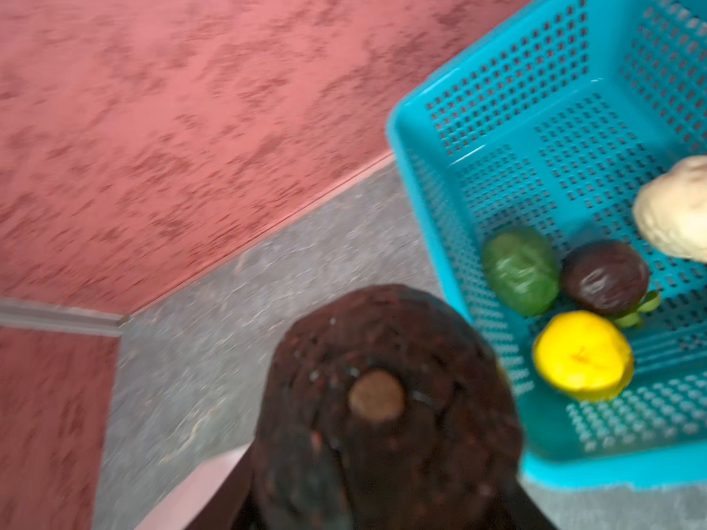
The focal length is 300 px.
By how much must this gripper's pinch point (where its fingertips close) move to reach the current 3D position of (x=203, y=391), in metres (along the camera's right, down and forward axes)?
(-0.266, 0.160, 0.445)

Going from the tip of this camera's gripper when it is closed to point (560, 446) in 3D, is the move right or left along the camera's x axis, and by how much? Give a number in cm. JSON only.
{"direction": "right", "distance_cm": 14.0}

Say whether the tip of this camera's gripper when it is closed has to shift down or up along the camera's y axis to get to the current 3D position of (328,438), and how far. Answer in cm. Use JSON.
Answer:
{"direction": "up", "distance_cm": 1.8}

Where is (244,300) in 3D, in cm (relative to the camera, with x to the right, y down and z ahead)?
(-19.6, 6.0, 54.9)

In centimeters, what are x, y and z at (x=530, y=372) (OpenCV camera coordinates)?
(16.9, 9.6, 27.9)

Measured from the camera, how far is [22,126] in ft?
1.105

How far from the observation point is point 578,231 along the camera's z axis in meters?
0.296

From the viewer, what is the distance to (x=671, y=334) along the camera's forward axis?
0.241m

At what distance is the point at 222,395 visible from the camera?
51.2 centimetres

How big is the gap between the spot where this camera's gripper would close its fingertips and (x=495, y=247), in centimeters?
23.6

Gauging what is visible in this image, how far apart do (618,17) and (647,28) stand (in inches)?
1.16

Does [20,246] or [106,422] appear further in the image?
[106,422]

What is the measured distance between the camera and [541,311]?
0.260 meters

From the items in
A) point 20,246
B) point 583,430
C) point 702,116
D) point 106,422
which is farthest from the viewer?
point 106,422

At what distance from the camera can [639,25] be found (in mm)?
259

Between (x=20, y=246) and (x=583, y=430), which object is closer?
(x=583, y=430)

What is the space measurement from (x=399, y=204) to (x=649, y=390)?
0.313 meters

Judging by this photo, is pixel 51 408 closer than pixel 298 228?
No

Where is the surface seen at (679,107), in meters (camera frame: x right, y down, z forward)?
(0.292, -0.132, 0.251)

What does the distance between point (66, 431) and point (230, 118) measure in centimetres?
75.2

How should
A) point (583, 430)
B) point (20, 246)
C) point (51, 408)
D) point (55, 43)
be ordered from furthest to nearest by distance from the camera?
point (51, 408) > point (20, 246) > point (55, 43) > point (583, 430)

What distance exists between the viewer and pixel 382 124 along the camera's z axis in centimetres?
42.6

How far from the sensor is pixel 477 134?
0.362m

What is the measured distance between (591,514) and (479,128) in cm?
37.1

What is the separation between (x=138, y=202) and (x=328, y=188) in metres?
0.293

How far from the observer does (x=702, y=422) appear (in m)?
0.169

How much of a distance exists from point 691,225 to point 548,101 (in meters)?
0.202
